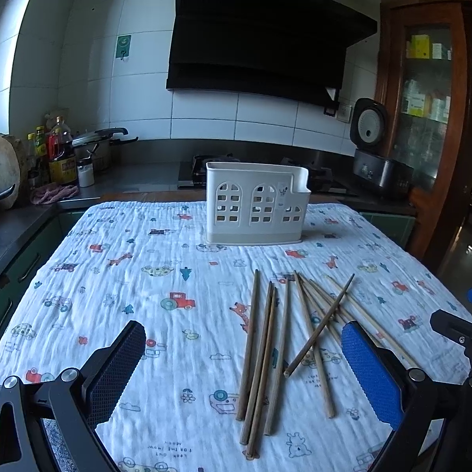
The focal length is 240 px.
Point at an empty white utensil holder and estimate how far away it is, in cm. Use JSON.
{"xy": [255, 203], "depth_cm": 41.7}
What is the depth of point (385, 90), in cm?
103.5
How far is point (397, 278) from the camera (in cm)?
40.1
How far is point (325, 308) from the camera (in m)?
0.32
